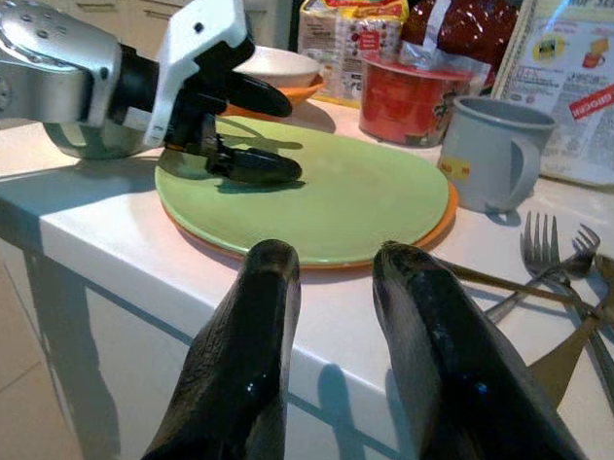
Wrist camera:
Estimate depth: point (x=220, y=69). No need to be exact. Estimated at 231mm.
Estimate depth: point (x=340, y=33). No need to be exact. Estimated at 544mm.
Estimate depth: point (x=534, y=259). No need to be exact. Estimated at 268mm.
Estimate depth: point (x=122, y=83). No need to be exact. Estimated at 238mm.
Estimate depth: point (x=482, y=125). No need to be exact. Estimated at 303mm.
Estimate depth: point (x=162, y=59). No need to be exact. Estimated at 238mm.
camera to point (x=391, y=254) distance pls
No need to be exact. It's about 91mm away.
